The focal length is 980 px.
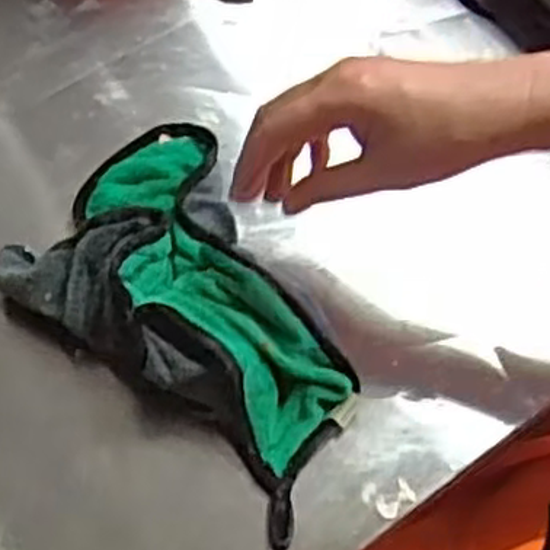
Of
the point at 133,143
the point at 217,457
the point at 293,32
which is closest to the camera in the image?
the point at 217,457

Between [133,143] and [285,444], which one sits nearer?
[285,444]

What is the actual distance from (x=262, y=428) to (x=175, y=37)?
1.000 ft

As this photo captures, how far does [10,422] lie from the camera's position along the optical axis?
1.762 feet

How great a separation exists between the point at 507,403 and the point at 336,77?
224 mm

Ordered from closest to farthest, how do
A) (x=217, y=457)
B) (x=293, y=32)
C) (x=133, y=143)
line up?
(x=217, y=457) → (x=133, y=143) → (x=293, y=32)

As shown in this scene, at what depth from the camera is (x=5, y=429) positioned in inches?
21.02

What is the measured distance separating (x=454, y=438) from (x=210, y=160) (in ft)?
0.724

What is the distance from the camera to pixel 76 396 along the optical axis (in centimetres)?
55.1

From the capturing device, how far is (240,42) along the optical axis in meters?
0.702

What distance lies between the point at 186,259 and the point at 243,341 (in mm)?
71

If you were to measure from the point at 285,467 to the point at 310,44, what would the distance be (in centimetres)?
32.2

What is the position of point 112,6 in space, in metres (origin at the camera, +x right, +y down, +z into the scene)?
(-0.117, -0.194, 0.701)

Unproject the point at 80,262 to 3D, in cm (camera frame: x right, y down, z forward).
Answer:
(-10.9, -0.7, 54.2)

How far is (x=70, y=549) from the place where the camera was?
0.507m

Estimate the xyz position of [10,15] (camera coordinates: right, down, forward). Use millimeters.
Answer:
(-188, -185, 685)

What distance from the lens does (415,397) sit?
0.565m

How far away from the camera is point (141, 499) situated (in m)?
0.521

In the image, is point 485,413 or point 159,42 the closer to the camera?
point 485,413

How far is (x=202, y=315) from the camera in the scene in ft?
1.729

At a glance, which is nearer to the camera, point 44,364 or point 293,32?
point 44,364

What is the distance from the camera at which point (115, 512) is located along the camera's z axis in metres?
0.516

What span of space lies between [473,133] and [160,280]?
184mm
